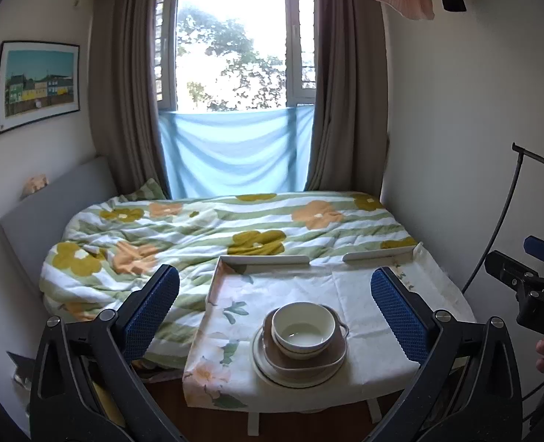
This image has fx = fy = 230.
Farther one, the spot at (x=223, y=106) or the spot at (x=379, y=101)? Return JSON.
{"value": "spot at (x=223, y=106)"}
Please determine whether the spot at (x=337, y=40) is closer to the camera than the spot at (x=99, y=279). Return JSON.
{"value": false}
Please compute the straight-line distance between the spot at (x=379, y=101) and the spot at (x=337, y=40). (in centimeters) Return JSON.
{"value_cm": 50.7}
